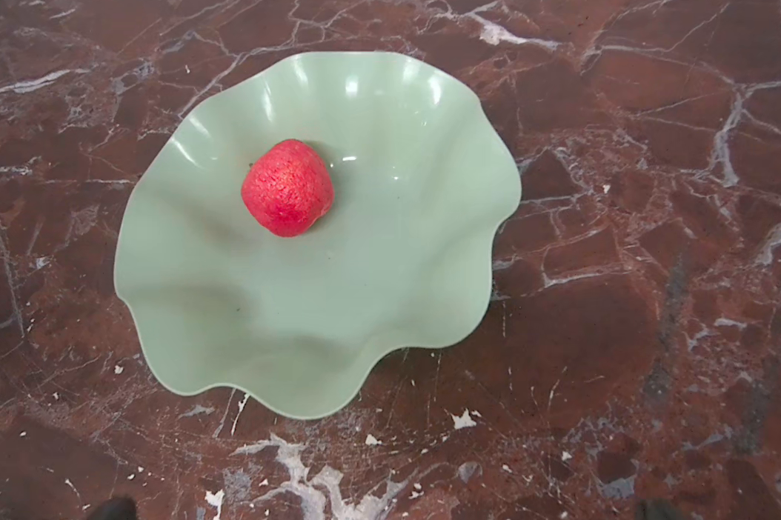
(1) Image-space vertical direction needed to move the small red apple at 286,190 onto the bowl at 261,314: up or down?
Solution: down
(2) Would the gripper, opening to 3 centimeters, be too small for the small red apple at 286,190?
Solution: Yes
